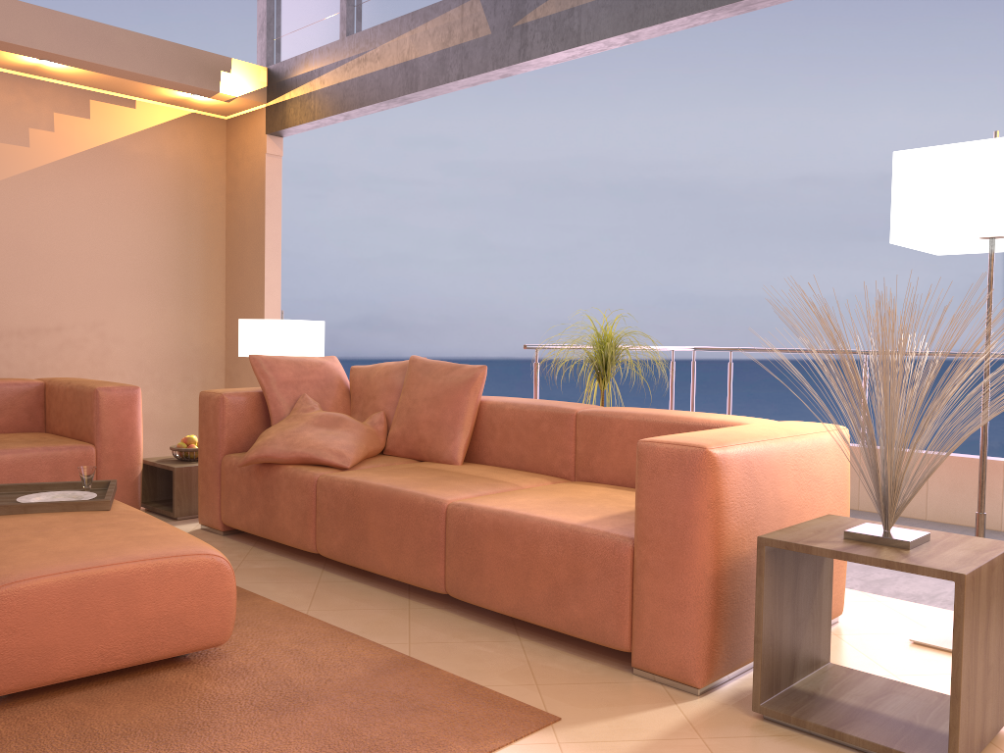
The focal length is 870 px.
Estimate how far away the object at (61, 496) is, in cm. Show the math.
Edges: (17, 498), (97, 495)
True span: about 26.8 cm
Span in the image = sqrt((97 - 17)^2 + (498 - 495)^2) = 80 px
Distance from the camera = focal length * true span / span in the image = 870 * 26.8 / 80 = 291.4 cm
